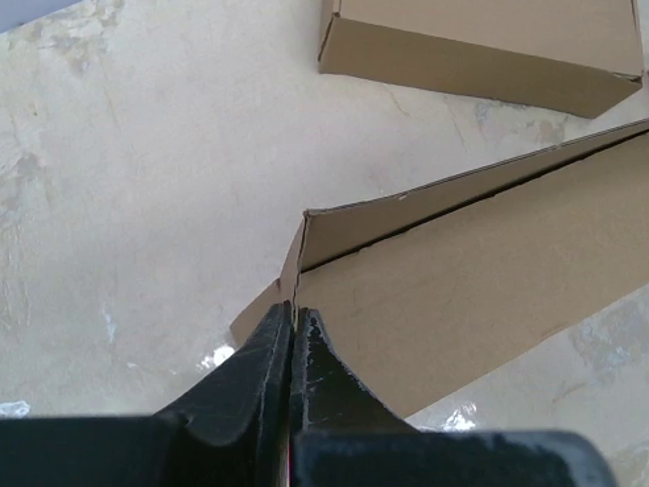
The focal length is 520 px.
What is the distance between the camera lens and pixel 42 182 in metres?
0.356

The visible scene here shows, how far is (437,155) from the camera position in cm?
42.6

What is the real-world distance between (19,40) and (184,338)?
0.845ft

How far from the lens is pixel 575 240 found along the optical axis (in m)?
0.232

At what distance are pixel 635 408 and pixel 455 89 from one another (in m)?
0.295

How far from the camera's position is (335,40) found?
0.390 m

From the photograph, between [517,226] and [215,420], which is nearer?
[215,420]

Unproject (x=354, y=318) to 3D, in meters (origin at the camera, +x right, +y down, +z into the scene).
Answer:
(0.011, 0.028, 0.192)

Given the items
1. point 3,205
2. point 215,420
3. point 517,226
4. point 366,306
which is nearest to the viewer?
point 215,420

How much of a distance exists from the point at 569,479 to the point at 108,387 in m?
0.346

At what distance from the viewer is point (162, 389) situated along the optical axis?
338 millimetres

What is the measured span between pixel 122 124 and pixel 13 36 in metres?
0.108

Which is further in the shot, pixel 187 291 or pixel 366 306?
pixel 187 291

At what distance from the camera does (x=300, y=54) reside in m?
0.425

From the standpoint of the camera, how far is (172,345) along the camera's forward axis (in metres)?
0.346

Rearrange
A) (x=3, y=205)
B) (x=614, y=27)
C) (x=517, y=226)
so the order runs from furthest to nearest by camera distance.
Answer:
(x=614, y=27)
(x=3, y=205)
(x=517, y=226)

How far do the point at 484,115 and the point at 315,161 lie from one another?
16.0 centimetres

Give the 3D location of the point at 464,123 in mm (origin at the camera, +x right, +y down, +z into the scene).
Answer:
(121, -103, 440)

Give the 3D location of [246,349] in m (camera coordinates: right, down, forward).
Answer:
(-0.017, 0.022, 0.109)

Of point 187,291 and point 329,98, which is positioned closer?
point 187,291

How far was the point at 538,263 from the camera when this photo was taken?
0.227 meters

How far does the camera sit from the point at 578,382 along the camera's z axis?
0.399 metres

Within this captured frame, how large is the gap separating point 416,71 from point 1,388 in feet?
1.228
